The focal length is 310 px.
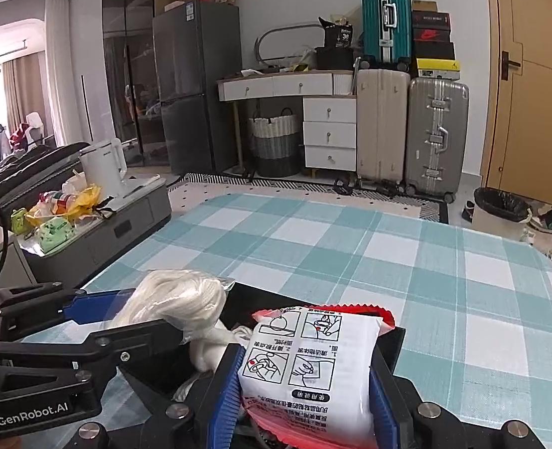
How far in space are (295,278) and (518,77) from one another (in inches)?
87.47

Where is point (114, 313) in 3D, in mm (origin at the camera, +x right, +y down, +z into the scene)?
(-109, 54, 178)

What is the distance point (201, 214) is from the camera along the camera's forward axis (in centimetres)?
58.8

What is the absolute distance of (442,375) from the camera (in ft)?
0.736

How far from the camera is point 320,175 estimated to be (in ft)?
6.910

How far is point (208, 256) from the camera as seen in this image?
44.4 centimetres

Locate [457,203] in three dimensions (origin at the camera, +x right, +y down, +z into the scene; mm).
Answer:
(1076, -163, 1625)

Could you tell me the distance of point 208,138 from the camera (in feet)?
7.395

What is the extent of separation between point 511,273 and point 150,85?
9.405 feet

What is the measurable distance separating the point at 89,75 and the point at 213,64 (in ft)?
5.395

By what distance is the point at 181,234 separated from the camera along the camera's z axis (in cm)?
51.7

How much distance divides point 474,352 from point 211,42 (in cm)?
242.7

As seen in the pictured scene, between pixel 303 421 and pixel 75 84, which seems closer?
pixel 303 421

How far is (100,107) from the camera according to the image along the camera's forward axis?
2.712m

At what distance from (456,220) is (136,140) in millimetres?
2853

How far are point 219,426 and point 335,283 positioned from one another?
308 mm

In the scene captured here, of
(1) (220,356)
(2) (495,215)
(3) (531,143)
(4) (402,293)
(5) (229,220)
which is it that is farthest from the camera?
(3) (531,143)

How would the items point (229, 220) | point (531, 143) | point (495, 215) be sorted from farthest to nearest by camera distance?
point (531, 143) > point (495, 215) > point (229, 220)

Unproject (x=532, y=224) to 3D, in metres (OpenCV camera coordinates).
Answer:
(1.465, -0.072, 1.329)

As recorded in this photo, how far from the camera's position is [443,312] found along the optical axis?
29.7 cm

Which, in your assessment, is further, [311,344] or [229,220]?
[229,220]

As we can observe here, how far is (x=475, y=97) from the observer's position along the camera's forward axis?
167.5 cm
